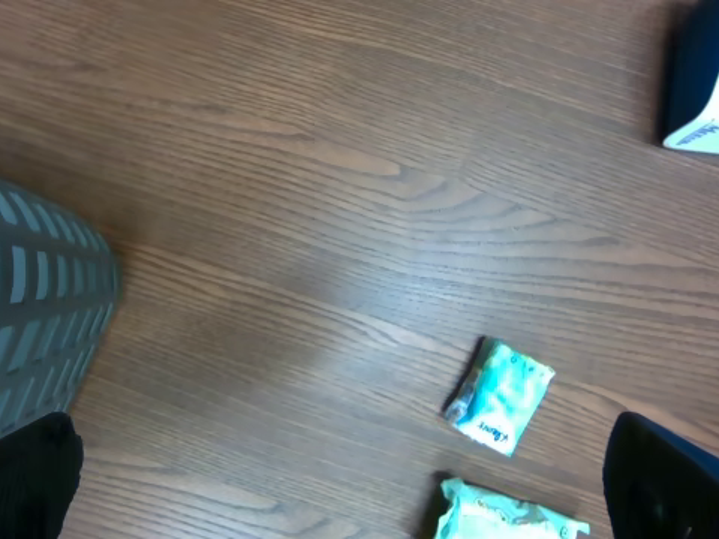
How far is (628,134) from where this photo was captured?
16.30 inches

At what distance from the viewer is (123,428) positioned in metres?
0.365

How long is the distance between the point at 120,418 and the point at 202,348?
3.35 inches

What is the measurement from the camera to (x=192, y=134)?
0.376 m

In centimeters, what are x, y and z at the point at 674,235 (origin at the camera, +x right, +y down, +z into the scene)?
(25.5, -2.7, 41.6)

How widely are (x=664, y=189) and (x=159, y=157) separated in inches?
16.08

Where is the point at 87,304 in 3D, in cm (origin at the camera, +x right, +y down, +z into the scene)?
(-16.9, 2.2, 28.8)

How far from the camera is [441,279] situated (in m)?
0.394

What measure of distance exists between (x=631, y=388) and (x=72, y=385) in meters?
0.431

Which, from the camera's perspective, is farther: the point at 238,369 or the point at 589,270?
the point at 589,270

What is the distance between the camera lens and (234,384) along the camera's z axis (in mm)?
375

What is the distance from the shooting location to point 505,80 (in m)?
0.404

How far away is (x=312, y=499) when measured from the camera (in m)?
0.380

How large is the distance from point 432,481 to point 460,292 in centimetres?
15.1

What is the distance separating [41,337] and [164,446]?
0.171 metres

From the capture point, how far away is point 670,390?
16.24 inches

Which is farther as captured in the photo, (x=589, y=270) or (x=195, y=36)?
(x=589, y=270)

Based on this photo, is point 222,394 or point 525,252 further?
point 525,252

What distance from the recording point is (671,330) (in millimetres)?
414

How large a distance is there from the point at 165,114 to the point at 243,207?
0.318 ft

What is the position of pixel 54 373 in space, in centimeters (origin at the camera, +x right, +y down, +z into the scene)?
(-18.2, 6.2, 27.4)
